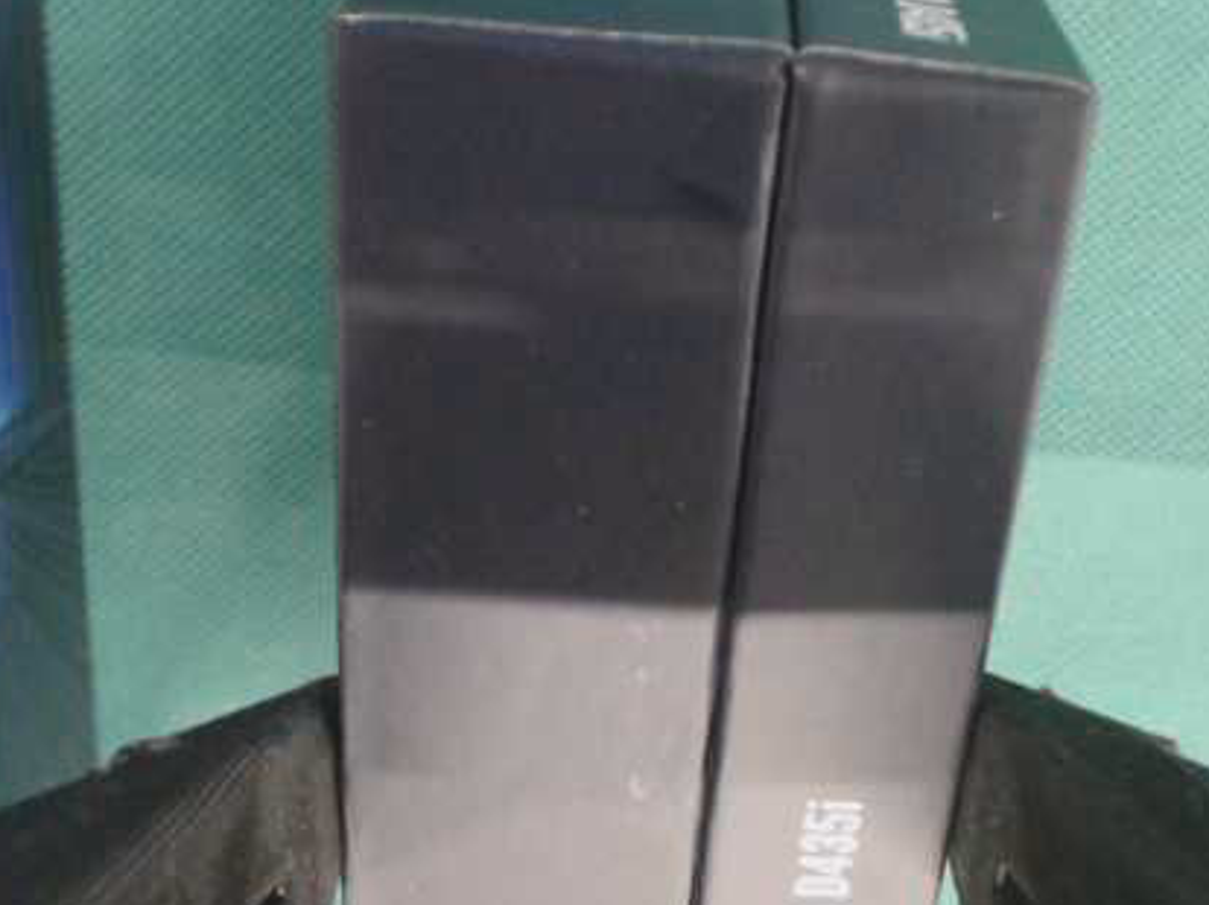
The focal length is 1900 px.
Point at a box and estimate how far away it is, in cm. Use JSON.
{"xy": [565, 103], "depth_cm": 11.1}
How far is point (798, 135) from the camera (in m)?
0.113
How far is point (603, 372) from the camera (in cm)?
12.3
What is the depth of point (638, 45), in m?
0.110
